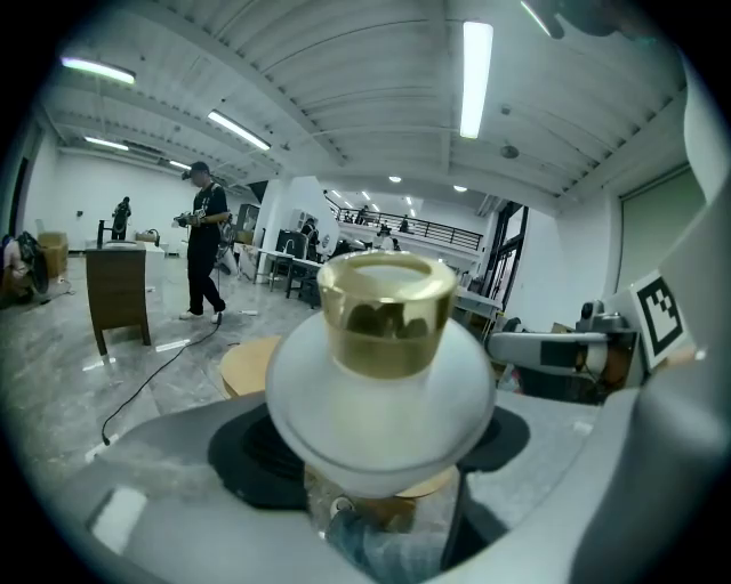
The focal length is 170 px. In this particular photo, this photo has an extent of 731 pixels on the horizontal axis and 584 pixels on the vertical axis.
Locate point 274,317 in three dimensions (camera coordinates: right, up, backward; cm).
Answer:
(-125.9, -28.4, -211.0)

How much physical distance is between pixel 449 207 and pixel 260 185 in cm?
678.7

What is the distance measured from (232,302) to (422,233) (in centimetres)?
681.4

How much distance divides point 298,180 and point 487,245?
651.8 cm

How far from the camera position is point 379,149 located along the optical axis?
2.232 m

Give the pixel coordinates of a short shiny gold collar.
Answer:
[386,310]

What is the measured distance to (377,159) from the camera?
2.493m

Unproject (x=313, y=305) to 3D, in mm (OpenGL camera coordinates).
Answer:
(-1005, -159, -3002)

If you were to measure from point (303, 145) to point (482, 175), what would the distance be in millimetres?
3008

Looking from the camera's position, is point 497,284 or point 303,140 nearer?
point 303,140

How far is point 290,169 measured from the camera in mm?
3182

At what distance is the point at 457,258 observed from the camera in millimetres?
6428

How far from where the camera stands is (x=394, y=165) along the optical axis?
95.58 inches

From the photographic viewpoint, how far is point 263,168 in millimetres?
3196

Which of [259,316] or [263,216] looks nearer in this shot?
[259,316]

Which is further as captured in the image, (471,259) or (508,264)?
(471,259)

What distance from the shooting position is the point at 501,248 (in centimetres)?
433.0

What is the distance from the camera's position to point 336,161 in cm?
253.0
